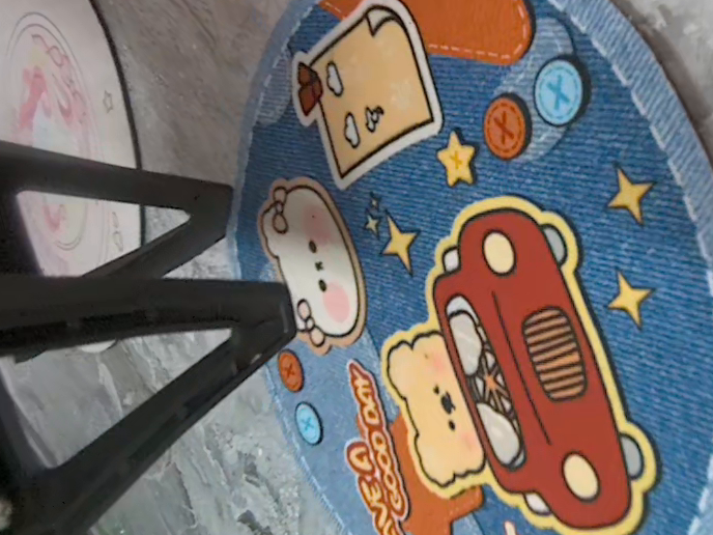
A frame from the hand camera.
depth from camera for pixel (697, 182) Approximately 0.122 meters
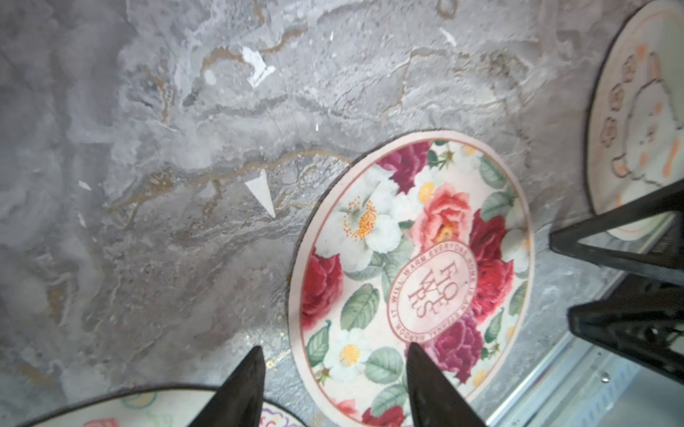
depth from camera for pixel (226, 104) Approximately 0.096 meters
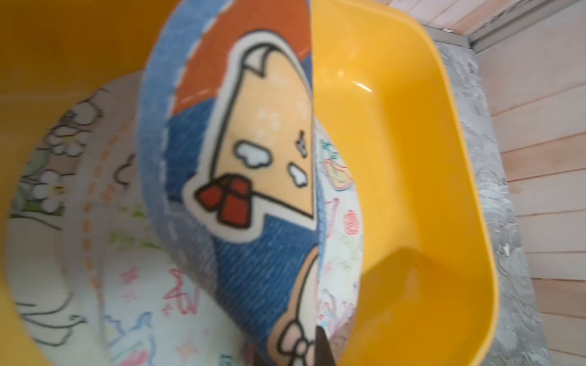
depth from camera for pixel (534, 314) Approximately 0.428 meters
